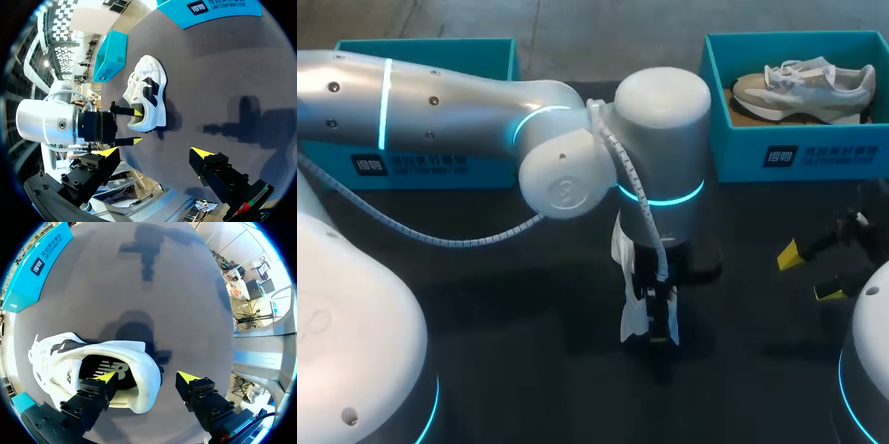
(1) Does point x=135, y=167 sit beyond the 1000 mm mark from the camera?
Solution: no
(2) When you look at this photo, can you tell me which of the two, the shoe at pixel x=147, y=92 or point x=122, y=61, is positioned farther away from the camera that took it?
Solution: point x=122, y=61
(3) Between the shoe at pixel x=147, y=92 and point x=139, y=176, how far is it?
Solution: 2297 mm
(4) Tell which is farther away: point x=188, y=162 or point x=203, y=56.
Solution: point x=188, y=162
